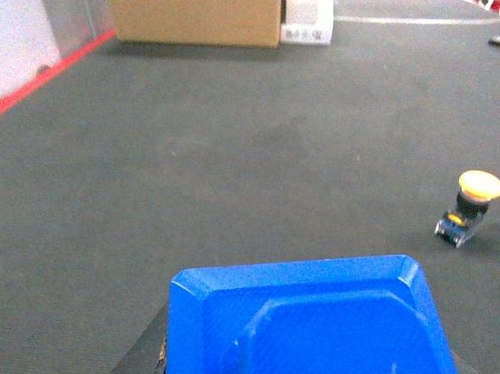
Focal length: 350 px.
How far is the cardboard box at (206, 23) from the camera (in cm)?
95.9
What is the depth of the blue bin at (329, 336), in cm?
6.3
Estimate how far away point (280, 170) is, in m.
0.520
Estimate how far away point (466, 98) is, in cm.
71.9
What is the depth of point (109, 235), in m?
0.418
